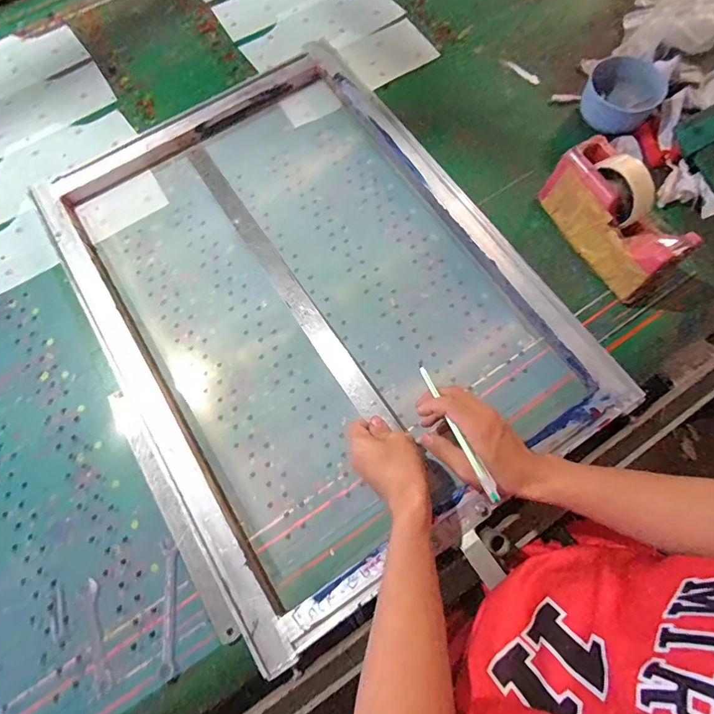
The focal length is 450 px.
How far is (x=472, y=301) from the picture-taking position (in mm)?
617

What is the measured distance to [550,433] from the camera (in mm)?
549

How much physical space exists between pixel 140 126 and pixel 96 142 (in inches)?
2.89

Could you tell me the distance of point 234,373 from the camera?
0.605 meters

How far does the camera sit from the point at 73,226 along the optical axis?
661 millimetres

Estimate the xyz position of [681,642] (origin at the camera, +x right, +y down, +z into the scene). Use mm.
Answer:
(203, 179, 281)

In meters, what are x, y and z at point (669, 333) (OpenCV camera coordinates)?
(0.420, -0.032, 0.601)

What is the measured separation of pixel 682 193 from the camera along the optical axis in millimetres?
631

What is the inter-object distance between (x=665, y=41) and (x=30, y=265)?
1034 mm

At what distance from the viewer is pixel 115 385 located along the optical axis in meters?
0.598

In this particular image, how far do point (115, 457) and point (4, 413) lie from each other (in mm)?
165

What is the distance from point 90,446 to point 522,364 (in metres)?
0.565

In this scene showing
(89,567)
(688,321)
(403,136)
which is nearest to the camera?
(89,567)

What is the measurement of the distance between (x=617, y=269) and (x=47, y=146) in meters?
0.879

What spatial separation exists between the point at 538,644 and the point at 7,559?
22.85 inches

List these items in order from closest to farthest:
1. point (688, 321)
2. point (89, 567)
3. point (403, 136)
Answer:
point (89, 567), point (688, 321), point (403, 136)

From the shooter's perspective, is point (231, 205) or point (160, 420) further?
point (231, 205)

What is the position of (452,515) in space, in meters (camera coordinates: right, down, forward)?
(0.108, 0.180, 0.509)

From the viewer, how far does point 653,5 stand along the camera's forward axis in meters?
0.738

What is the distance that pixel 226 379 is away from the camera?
60.2cm

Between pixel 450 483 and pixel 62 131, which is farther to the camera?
pixel 62 131

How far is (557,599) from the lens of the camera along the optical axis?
0.413 metres

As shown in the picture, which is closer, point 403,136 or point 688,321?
point 688,321
